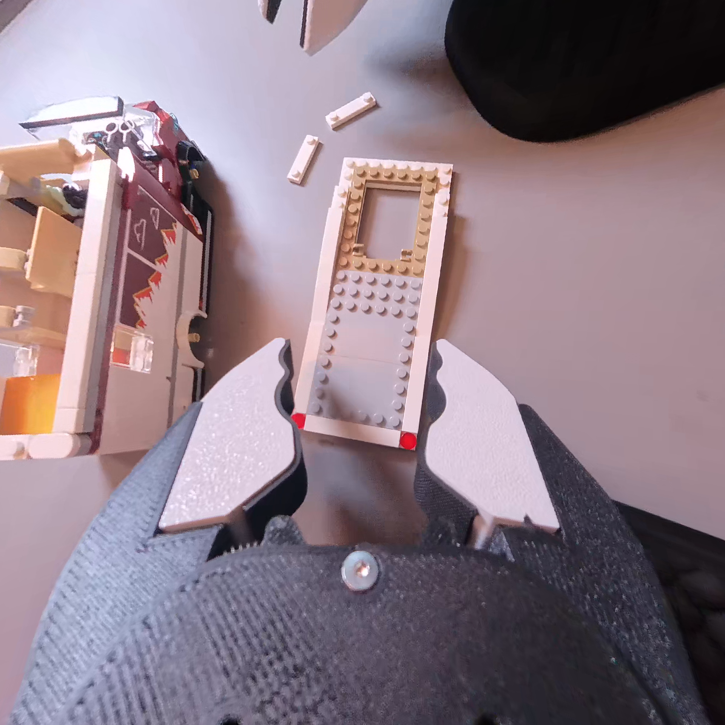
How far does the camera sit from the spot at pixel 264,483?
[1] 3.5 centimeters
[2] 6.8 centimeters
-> [2] 6.8 centimeters
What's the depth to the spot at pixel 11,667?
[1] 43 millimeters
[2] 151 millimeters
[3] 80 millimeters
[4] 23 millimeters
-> [2] 151 millimeters
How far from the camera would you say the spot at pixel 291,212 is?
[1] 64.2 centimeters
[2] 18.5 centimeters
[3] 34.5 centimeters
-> [2] 18.5 centimeters
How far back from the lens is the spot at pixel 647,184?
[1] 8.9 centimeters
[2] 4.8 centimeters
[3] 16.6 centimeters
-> [3] 16.6 centimeters
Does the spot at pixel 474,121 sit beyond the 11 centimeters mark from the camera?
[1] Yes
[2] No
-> [1] Yes
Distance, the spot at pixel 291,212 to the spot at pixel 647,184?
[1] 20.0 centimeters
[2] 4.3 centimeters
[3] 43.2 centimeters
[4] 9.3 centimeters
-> [1] 20.0 centimeters
